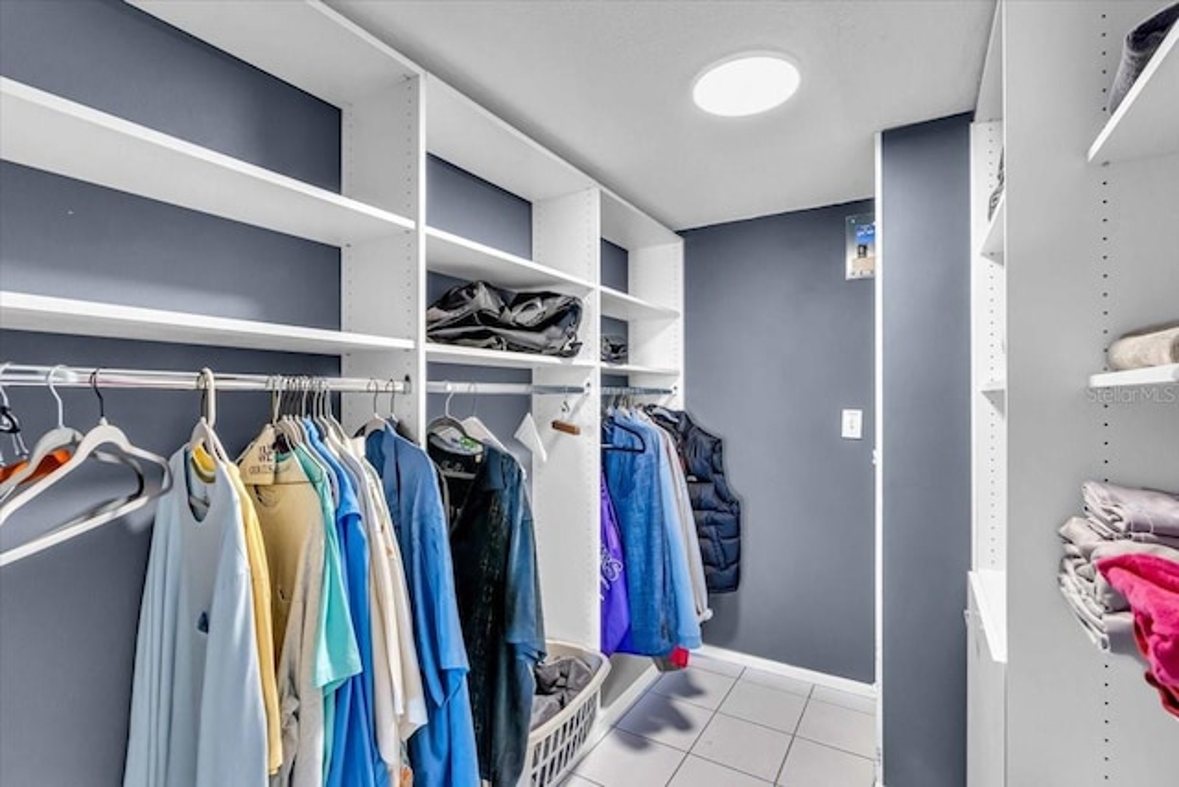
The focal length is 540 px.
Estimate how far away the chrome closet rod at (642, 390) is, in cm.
266.5
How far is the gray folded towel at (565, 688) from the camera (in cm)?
197.2
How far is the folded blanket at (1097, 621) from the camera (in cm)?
72.8
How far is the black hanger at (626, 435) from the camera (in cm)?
230.5
